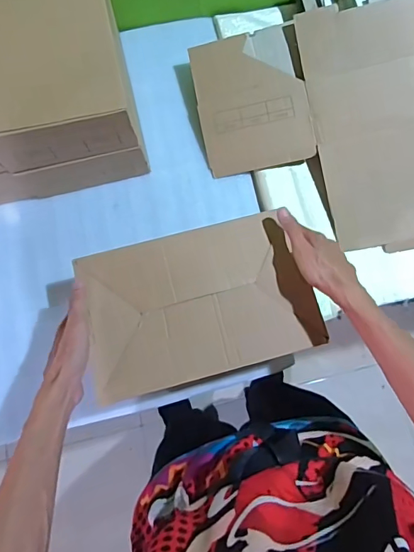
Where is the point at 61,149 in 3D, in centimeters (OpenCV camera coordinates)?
(-20.3, -18.0, 59.2)

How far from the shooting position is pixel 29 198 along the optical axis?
2.474 ft

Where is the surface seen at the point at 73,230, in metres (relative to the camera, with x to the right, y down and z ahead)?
(-0.225, -0.083, 0.736)

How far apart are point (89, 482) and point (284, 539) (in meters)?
1.254

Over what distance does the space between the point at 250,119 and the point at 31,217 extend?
416 mm

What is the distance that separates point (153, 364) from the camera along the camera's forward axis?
0.591m

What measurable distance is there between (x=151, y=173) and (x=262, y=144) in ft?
0.667

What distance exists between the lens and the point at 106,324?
60.1cm

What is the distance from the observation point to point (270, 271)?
61.0 centimetres

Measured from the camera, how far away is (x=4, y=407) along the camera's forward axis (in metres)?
0.703

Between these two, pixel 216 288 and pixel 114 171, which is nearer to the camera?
pixel 216 288

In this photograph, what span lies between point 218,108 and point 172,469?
22.11 inches

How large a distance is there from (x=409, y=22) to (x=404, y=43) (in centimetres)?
3.2

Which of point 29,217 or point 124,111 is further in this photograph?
point 29,217

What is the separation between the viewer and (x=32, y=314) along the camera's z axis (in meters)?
0.717

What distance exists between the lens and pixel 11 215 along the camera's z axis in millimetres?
753

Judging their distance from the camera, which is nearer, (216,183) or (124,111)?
(124,111)

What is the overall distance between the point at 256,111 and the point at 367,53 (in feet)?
0.676

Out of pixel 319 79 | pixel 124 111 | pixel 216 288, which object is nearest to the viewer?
pixel 124 111

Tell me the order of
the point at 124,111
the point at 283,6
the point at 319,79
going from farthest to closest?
1. the point at 283,6
2. the point at 319,79
3. the point at 124,111

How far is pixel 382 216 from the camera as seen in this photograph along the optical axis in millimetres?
721

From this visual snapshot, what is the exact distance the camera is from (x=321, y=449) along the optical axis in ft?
1.771

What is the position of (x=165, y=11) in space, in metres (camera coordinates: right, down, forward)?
(-0.082, -0.521, 0.779)
